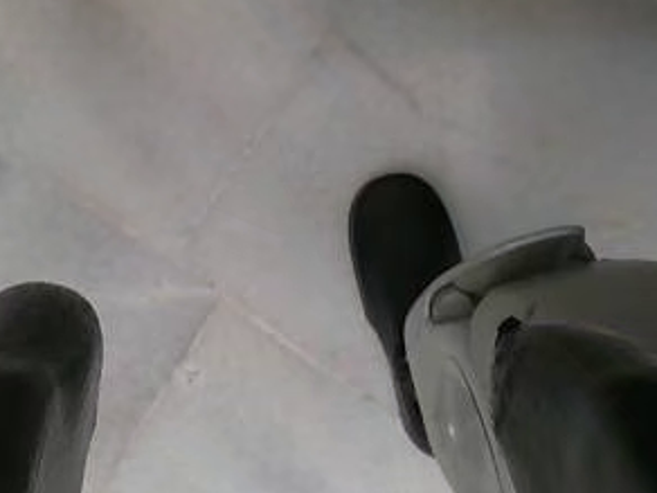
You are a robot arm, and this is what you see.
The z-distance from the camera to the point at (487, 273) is 348 millimetres.
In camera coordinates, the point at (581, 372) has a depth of 90 millimetres.
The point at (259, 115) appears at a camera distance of 627 millimetres.
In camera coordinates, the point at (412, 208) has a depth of 618 millimetres.
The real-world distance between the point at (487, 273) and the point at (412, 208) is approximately 271 millimetres.
